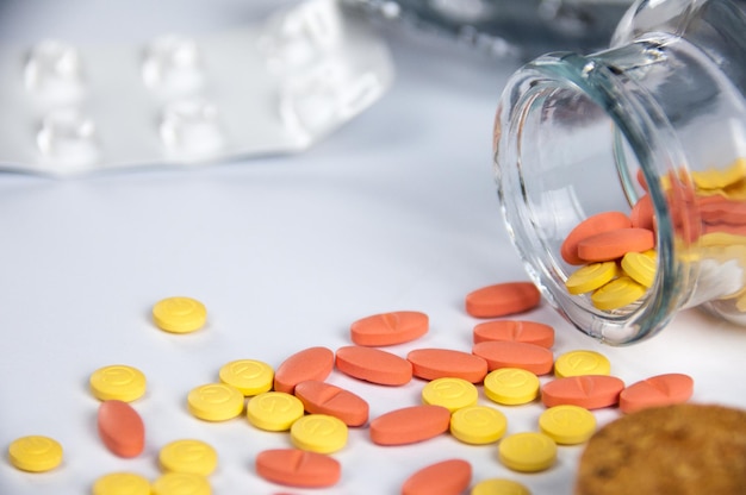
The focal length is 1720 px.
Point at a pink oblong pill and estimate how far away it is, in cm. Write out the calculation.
Position in the image: (583, 392)
Endpoints: (541, 394), (623, 388)
Size in the image = √((623 − 541)² + (394 − 388)²) = 82 px
Real size ≈ 1.2 cm
Depth = focal length × real size / size in the image = 1720 × 1.2 / 82 = 25.2 cm
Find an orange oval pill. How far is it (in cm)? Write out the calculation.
Position in the image: (298, 468)
Endpoints: (255, 463), (341, 472)
Size in the image = √((341 − 255)² + (472 − 463)²) = 86 px
Real size ≈ 1.2 cm
Depth = focal length × real size / size in the image = 1720 × 1.2 / 86 = 24.0 cm
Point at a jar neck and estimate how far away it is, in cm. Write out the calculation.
Position in the image: (631, 144)
Endpoints: (580, 56), (623, 342)
Size in the image = √((623 − 580)² + (342 − 56)²) = 289 px
Real size ≈ 4.4 cm
Depth = focal length × real size / size in the image = 1720 × 4.4 / 289 = 26.2 cm
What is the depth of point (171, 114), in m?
0.333
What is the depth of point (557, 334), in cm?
27.4
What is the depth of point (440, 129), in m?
0.346
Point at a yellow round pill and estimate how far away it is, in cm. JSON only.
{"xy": [567, 424], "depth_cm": 24.6}
